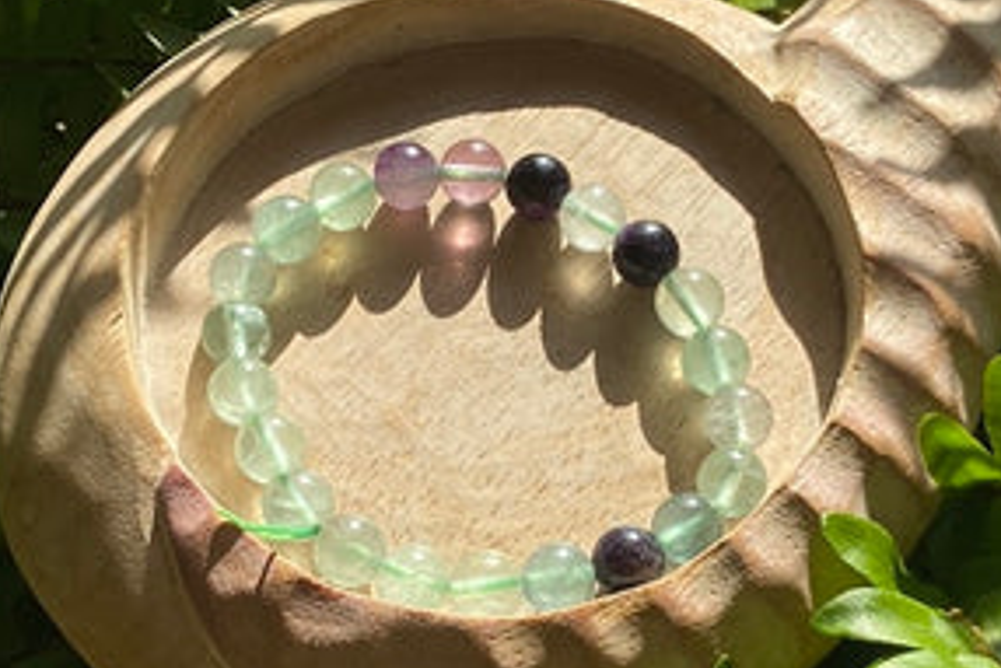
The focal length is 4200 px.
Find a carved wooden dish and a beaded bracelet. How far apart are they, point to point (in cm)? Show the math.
Carved wooden dish: at (544, 337), depth: about 53.8 cm
Beaded bracelet: at (582, 232), depth: about 54.1 cm
Offset across the image: about 1.4 cm
Depth offset = 54.1 - 53.8 = 0.3 cm
Total distance = sqrt(offset across the image^2 + depth offset^2) = sqrt(1.4^2 + 0.3^2) = 1.4 cm
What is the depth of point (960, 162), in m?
0.536
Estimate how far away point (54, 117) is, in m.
0.598
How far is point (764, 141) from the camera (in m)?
0.549
